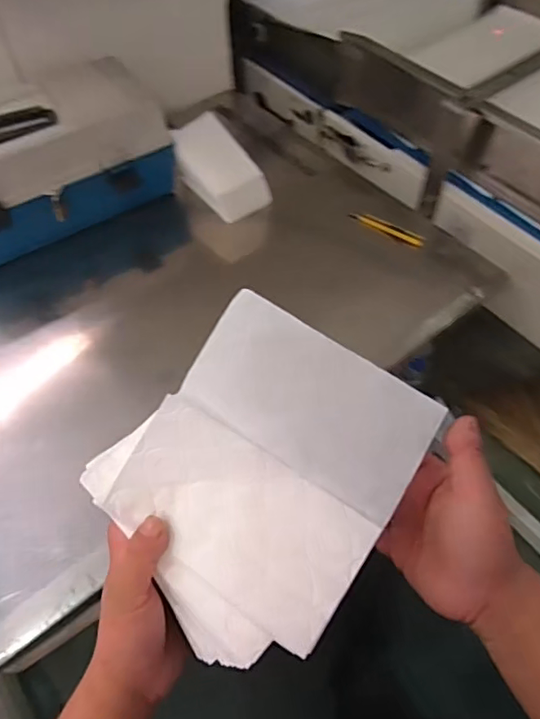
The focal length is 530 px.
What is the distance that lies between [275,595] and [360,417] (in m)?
0.12

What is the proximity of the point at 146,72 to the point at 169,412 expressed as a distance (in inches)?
35.38

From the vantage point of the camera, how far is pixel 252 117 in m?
1.10

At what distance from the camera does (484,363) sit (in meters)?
1.58

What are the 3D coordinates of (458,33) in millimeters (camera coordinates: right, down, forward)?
(373, -646, 1045)

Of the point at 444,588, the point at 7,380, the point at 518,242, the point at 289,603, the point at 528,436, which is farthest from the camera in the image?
the point at 528,436

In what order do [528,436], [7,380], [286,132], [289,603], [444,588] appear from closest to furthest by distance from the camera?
[289,603]
[444,588]
[7,380]
[286,132]
[528,436]

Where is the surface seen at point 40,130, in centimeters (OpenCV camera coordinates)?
(-33.4, -33.3, 77.0)

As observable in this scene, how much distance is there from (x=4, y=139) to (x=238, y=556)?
71.7 cm

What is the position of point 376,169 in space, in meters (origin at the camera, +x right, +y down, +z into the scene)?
(0.204, -0.365, 1.012)

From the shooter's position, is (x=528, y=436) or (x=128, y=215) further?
(x=528, y=436)

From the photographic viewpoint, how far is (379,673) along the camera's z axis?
40.84 inches

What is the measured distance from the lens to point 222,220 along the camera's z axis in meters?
0.93

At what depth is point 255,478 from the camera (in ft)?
1.08

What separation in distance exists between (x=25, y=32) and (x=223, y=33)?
376mm

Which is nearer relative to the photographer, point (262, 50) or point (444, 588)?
point (444, 588)

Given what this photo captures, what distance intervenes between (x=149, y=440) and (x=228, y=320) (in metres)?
0.09

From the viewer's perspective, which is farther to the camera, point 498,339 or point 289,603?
point 498,339

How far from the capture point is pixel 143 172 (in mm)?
854

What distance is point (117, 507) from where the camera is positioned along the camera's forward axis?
333 mm

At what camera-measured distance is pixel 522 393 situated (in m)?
1.54

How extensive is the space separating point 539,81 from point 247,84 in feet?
1.95

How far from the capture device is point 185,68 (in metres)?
1.03
